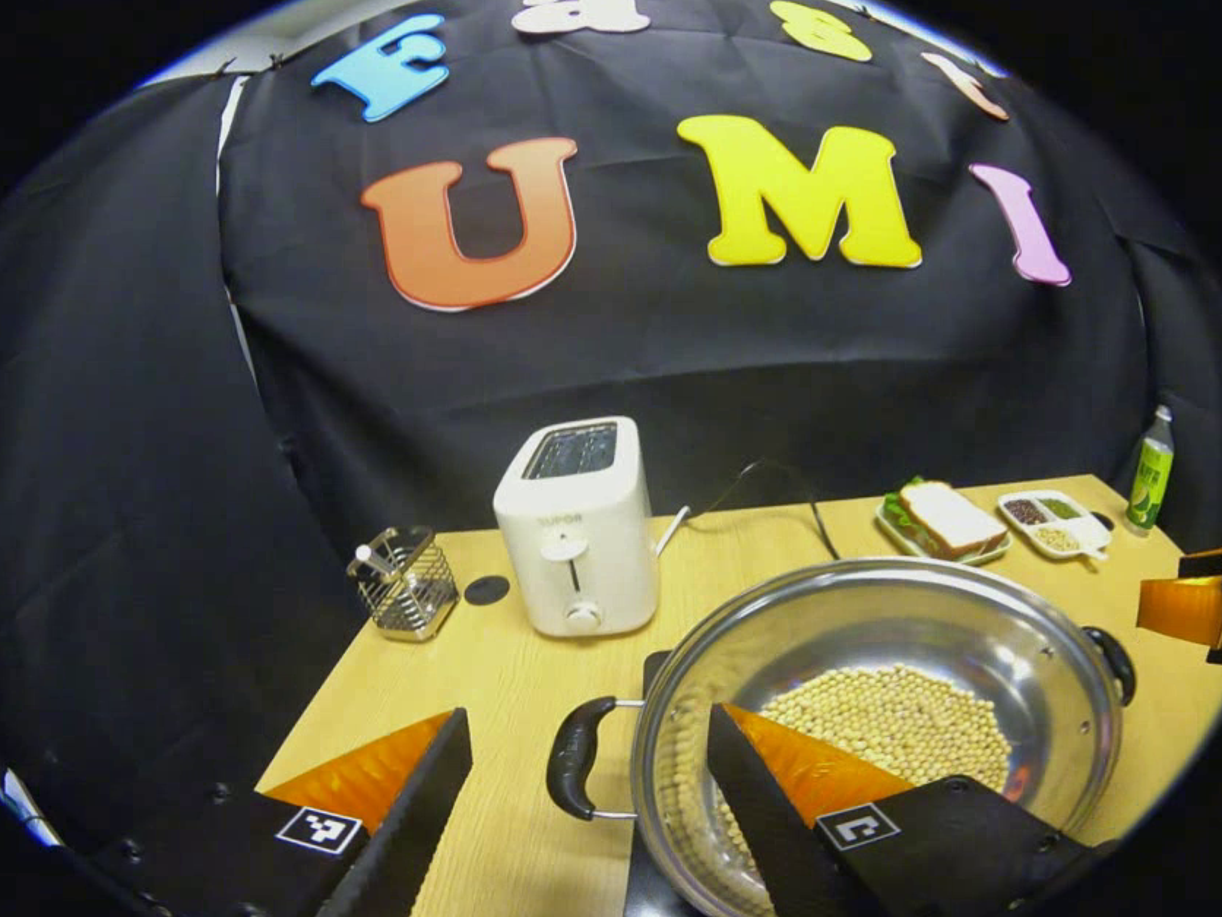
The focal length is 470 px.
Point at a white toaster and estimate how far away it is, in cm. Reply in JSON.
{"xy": [576, 527], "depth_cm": 33.4}
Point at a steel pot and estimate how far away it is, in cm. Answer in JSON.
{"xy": [877, 617], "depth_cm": 25.3}
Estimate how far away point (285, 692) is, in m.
0.535
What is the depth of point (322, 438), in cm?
58.4
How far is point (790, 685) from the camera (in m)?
0.253
